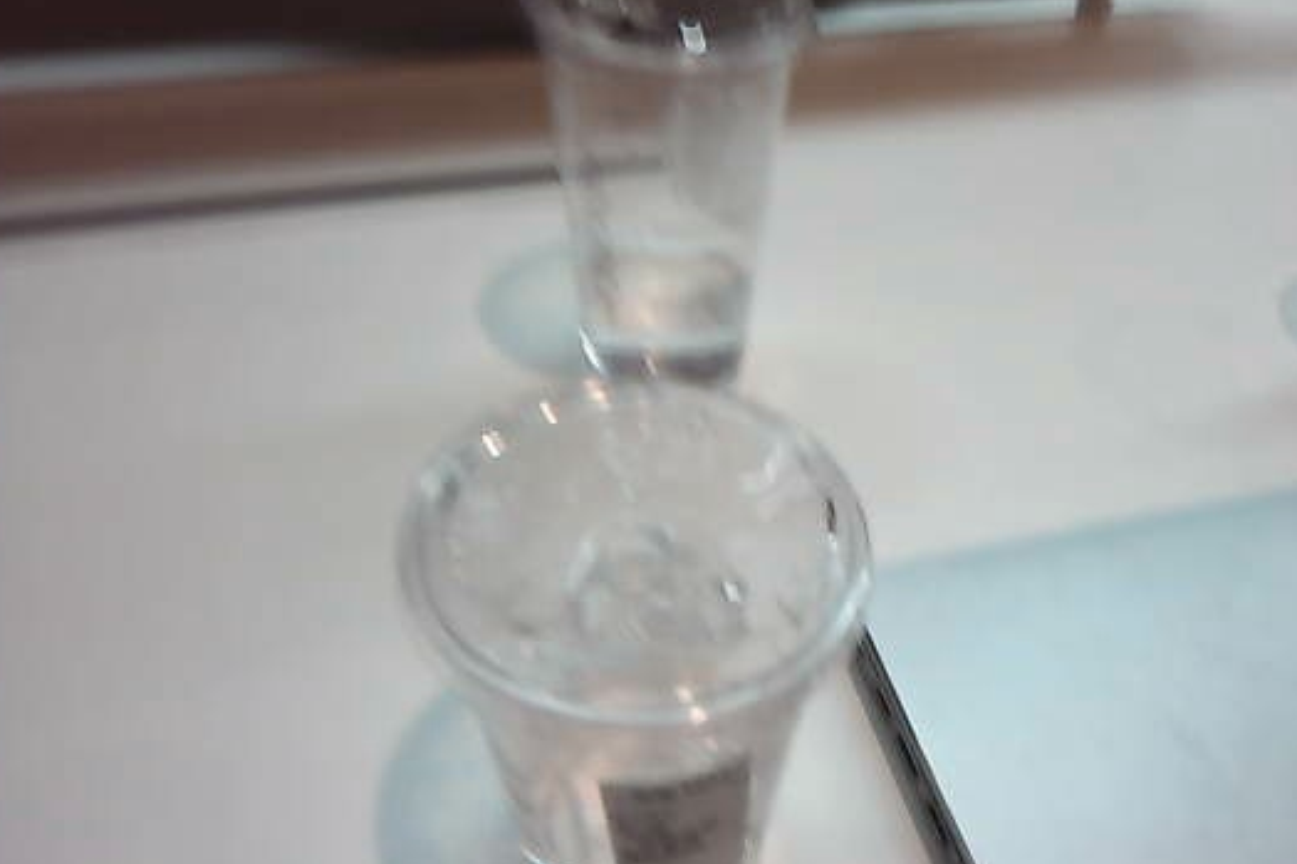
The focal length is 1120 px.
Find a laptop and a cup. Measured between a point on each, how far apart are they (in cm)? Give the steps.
Laptop: at (1221, 756), depth ~ 32.5 cm
Cup: at (639, 570), depth ~ 21.7 cm
Difference across the image ~ 16.6 cm
Depth difference = 32.5 - 21.7 = 10.8 cm
Distance = sqrt(difference across the image**2 + depth difference**2) = sqrt(16.6**2 + 10.8**2) = 19.8 cm
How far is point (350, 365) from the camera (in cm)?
44.6
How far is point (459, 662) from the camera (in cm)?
20.1
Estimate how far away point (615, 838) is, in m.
0.241
